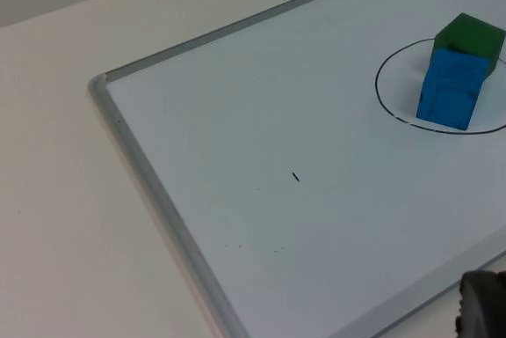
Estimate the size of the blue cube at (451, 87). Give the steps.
Real size ≈ 6.7 cm
Endpoints: (442, 124), (461, 54)
Size in the image = sqrt((461 - 442)^2 + (124 - 54)^2) = 73 px
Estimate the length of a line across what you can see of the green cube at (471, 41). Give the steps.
Real size ≈ 5.7 cm
Endpoints: (444, 29), (499, 55)
Size in the image = sqrt((499 - 444)^2 + (55 - 29)^2) = 61 px
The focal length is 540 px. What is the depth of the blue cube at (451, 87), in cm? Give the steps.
Distance from the camera = focal length * real size / size in the image = 540 * 6.7 / 73 = 49.6 cm
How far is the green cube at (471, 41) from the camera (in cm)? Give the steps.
Distance from the camera = focal length * real size / size in the image = 540 * 5.7 / 61 = 50.5 cm
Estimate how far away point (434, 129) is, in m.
0.514
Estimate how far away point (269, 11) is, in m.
0.653
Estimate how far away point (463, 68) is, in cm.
49.0
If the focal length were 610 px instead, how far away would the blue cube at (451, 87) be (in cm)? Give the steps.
Distance from the camera = focal length * real size / size in the image = 610 * 6.7 / 73 = 56.0 cm
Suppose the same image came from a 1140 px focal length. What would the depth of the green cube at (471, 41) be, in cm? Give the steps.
Distance from the camera = focal length * real size / size in the image = 1140 * 5.7 / 61 = 106.5 cm
